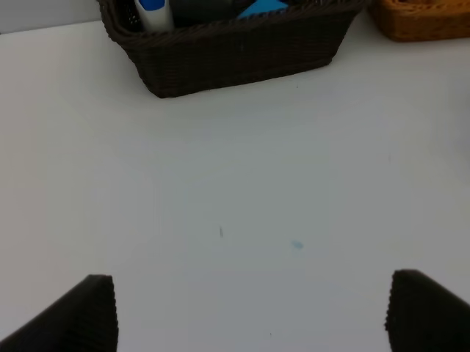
[request] Which way and how far, on each of its three axes, should the hand travel to reach the brown basket at (181, 61)?
[reply] 62 mm to the left, then 4 mm up, then 381 mm forward
